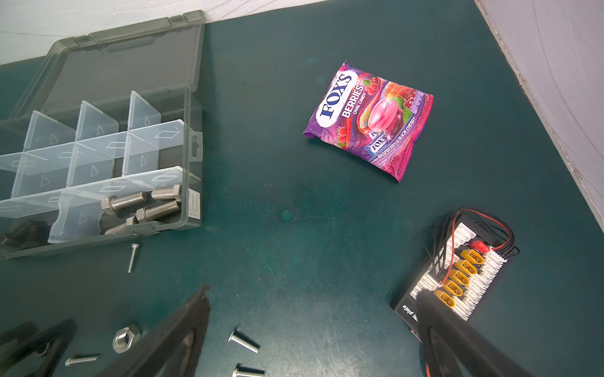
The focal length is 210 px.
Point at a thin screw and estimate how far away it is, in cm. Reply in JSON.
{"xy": [252, 347], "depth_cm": 24.9}
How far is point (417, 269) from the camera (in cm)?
26.2
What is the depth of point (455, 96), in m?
0.330
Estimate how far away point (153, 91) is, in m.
0.314
